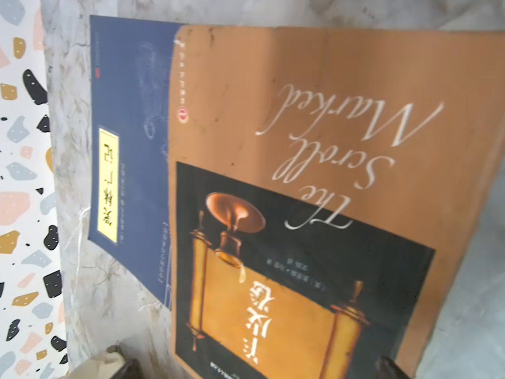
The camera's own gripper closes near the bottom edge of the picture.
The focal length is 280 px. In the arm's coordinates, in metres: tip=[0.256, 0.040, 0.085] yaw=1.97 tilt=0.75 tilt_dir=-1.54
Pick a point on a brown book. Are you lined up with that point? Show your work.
Brown book: at (298, 224)
Where the gripper would land, going straight down: (331, 311)
Gap right in the image ≈ -0.017 m
Gap up in the image ≈ 0.037 m
Image right, in the arm's axes = (cos(yaw), sin(yaw)) = (cos(1.97), sin(1.97)) = (-0.389, 0.921)
Image up, in the arm's axes = (-sin(yaw), cos(yaw)) = (-0.921, -0.389)
Move = gap right × image right + gap up × image up = -0.017 × (-0.389, 0.921) + 0.037 × (-0.921, -0.389) = (-0.027, -0.030) m
Goal = tip + move = (0.256, 0.040) + (-0.027, -0.030) = (0.229, 0.010) m
Distance to move = √((-0.027)² + (-0.030)²) = 0.040 m
Lined up (within 0.02 m)? 0.040 ≥ 0.02, so no
